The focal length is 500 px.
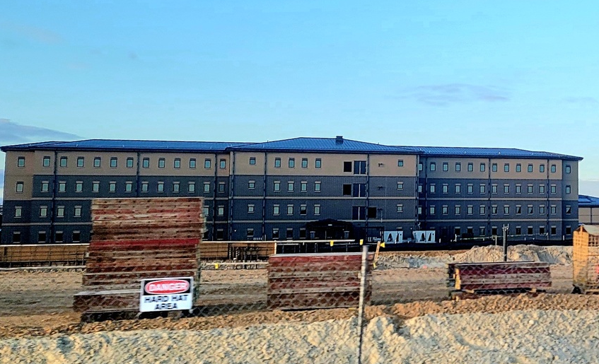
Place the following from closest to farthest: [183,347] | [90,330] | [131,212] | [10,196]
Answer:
[183,347]
[90,330]
[131,212]
[10,196]

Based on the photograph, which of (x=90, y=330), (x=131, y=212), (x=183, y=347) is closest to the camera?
(x=183, y=347)

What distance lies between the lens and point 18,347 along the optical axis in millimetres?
8429

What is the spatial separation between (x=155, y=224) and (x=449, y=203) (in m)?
46.7

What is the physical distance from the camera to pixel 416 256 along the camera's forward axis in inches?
1258

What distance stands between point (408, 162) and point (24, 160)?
126ft

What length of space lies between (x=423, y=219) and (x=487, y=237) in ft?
36.1

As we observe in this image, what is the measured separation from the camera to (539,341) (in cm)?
944

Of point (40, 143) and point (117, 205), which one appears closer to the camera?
point (117, 205)

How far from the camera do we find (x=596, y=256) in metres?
15.8

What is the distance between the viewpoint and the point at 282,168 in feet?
166

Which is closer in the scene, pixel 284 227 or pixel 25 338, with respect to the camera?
pixel 25 338

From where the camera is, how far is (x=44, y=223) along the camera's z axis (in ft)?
160

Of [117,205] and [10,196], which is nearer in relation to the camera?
[117,205]

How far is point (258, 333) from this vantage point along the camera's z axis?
30.8 feet

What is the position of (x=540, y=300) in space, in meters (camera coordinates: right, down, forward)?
(6.35, 3.13, 12.84)

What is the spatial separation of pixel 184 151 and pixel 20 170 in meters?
15.8

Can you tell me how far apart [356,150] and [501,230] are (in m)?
19.8

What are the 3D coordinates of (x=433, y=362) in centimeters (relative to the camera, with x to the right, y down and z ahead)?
(224, 304, 822)

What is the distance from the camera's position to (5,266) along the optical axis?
28945 mm

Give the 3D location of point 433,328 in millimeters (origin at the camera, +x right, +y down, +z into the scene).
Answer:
(2723, 2967, 9950)

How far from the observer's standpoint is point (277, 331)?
9.55m

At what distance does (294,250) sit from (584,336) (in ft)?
89.4
